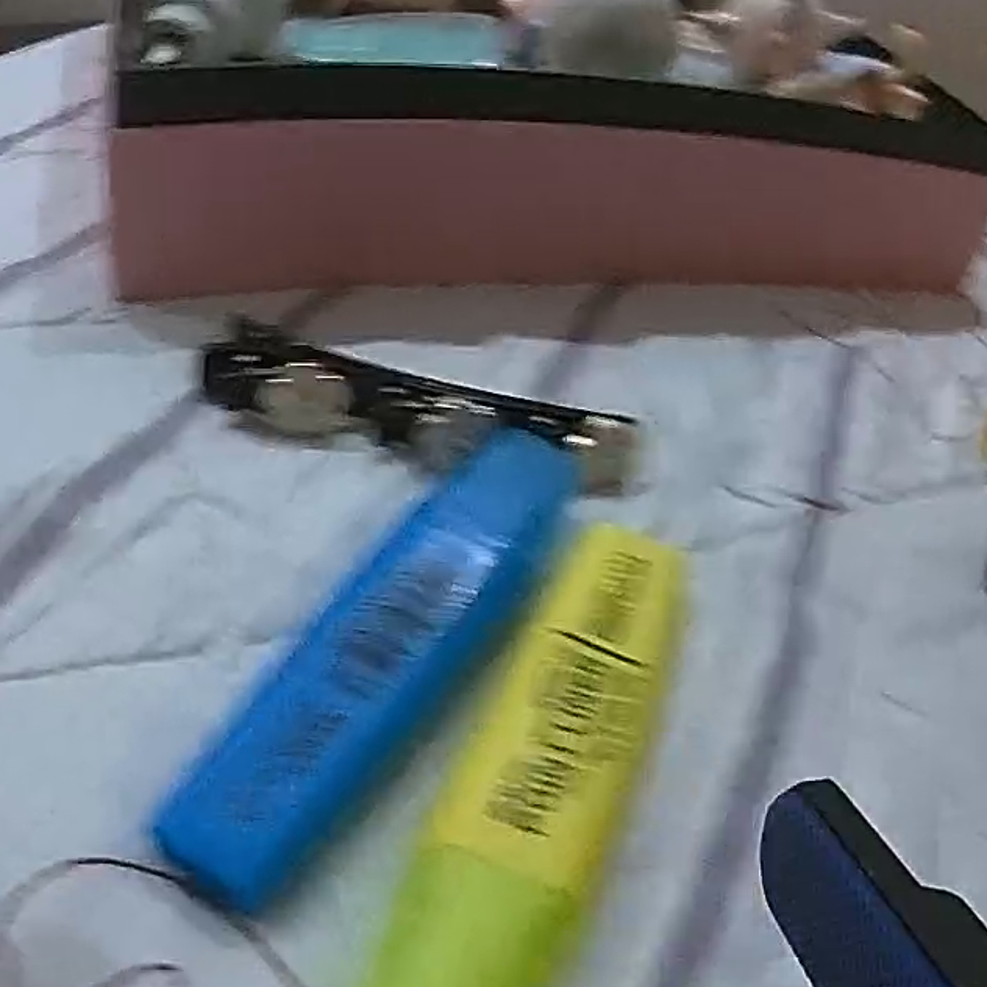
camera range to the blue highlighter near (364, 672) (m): 0.14
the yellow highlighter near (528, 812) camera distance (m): 0.13
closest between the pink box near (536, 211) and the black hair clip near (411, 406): black hair clip
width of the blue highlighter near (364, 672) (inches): 1
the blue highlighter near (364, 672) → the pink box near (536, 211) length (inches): 6
